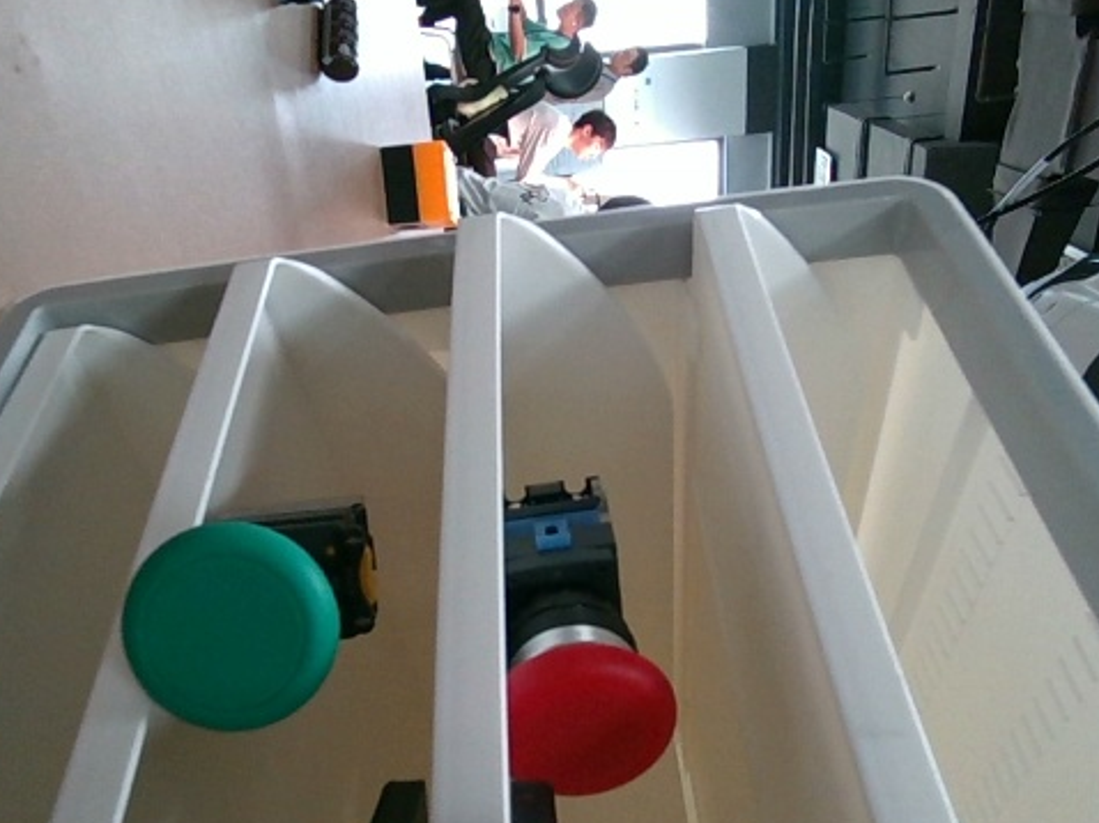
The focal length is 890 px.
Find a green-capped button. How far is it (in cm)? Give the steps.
Position in the image: (228, 603)
Edge pixels: (154, 551), (304, 700)
Span in pixels = √((304 - 154)² + (700 - 551)²) = 211 px
Real span ≈ 3.7 cm
Depth = focal length · real span / span in pixels = 890 · 3.7 / 211 = 15.6 cm
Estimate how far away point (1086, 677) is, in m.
0.20
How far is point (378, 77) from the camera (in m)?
0.92
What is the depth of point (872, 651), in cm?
15.3
